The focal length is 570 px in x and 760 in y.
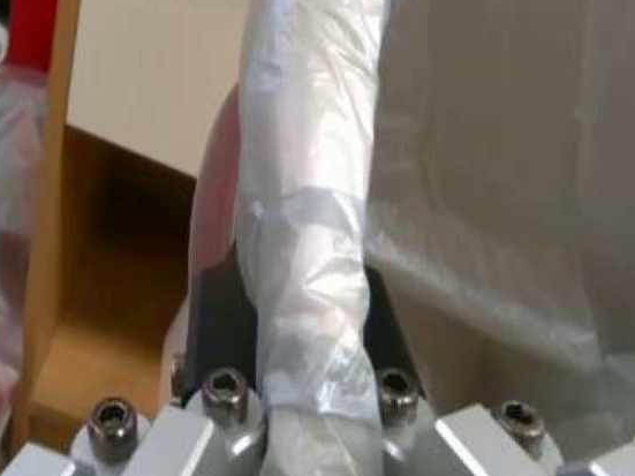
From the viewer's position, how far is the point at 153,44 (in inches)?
12.52

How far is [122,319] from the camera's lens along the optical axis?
20.79 inches

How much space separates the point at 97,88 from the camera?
32.7 cm

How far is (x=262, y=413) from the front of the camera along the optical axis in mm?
96

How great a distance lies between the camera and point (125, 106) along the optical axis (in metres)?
0.334

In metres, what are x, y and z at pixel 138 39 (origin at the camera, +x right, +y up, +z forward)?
(-0.104, 0.087, 0.316)

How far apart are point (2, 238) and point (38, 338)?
0.066m

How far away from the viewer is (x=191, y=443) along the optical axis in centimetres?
8.1

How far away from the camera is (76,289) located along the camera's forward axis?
0.522 metres

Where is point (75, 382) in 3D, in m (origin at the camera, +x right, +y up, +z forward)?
(-0.209, -0.094, 0.460)

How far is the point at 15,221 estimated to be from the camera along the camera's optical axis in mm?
405

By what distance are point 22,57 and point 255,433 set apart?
0.838m

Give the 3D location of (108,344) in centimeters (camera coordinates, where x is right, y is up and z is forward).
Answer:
(-19.4, -7.4, 50.1)

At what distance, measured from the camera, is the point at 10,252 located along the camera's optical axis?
41.2cm
